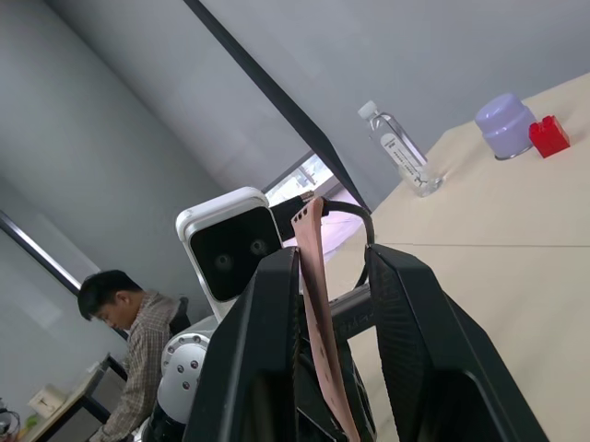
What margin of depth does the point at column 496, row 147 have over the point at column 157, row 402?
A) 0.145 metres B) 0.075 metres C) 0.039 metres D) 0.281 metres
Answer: D) 0.281 metres
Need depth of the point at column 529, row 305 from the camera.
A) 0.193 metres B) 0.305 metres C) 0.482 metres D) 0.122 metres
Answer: B) 0.305 metres
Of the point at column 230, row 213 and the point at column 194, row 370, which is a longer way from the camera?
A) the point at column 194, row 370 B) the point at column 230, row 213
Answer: A) the point at column 194, row 370
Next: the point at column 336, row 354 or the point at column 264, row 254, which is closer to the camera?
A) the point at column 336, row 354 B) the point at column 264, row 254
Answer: A) the point at column 336, row 354
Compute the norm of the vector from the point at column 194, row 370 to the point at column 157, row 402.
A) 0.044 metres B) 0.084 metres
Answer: A) 0.044 metres
